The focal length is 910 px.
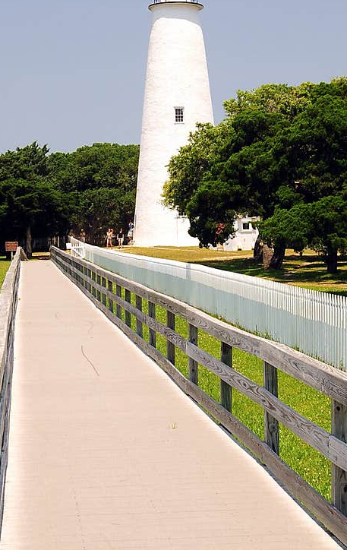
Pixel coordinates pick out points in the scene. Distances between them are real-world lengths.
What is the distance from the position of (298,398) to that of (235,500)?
241 inches

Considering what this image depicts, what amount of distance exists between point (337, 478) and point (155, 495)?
1341 mm

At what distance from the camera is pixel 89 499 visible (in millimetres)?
5812

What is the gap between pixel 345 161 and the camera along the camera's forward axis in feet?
77.9

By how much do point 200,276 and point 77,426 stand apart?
8834 millimetres

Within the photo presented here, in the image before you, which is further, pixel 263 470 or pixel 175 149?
pixel 175 149

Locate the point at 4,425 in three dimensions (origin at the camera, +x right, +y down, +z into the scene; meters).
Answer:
(-1.29, 1.14, 6.98)

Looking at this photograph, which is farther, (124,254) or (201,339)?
(124,254)

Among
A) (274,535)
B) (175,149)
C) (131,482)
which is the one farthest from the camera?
(175,149)

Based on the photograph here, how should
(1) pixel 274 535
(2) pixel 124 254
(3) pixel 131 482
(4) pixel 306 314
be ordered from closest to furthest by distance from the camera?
(1) pixel 274 535 < (3) pixel 131 482 < (4) pixel 306 314 < (2) pixel 124 254

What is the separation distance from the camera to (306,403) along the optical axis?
1150 centimetres

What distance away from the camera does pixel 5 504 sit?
18.9 ft

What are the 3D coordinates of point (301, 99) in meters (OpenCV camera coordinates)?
(5.93, -8.09, 41.90)

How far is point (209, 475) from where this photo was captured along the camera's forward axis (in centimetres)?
637

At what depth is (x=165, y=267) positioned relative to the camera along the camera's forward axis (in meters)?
19.0

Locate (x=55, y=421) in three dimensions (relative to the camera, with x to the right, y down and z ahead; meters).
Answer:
(-1.06, 1.31, 8.23)

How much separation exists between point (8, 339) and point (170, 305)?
193 centimetres

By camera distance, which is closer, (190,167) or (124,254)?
(124,254)

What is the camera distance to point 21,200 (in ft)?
199

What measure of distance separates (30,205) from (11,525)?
56.2 meters

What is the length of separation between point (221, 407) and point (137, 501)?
224 cm

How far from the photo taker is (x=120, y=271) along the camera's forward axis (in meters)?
25.4

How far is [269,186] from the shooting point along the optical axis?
1093 inches
